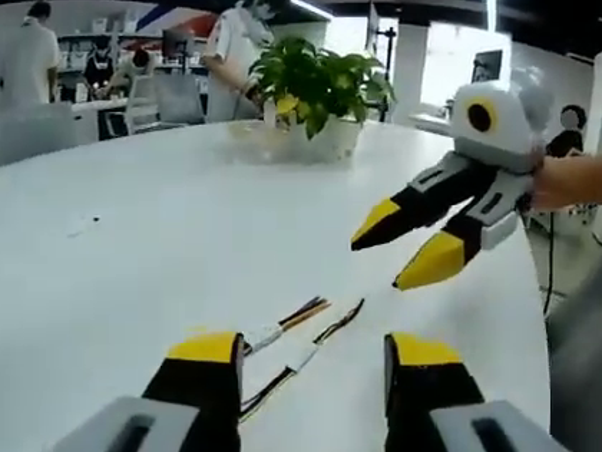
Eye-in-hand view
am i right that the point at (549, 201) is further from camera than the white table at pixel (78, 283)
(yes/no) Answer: No
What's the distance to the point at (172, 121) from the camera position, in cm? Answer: The camera is 252.6 cm from the point at (172, 121).
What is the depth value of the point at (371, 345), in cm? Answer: Approximately 24.9 cm.
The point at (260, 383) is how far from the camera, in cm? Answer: Around 20.6 cm.
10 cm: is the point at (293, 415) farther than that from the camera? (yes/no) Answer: Yes
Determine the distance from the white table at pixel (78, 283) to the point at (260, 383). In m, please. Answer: I get 0.228 m.
